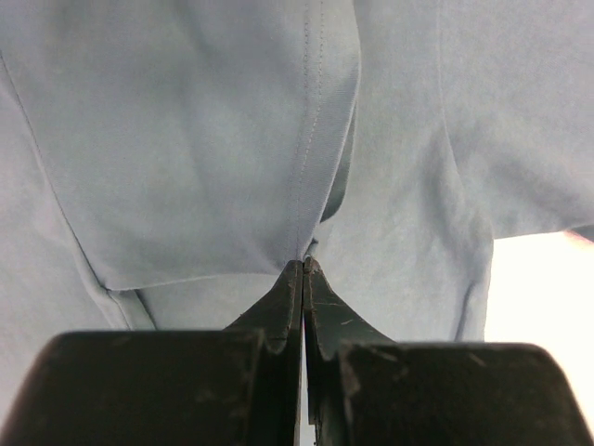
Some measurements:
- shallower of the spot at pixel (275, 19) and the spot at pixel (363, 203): The spot at pixel (275, 19)
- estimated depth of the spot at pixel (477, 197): 0.186 m
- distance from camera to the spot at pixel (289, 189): 0.172 m
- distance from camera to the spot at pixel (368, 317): 0.205 m
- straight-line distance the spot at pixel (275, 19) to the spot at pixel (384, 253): 0.124 m
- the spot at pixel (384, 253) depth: 0.195 m
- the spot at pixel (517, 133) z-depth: 0.178 m
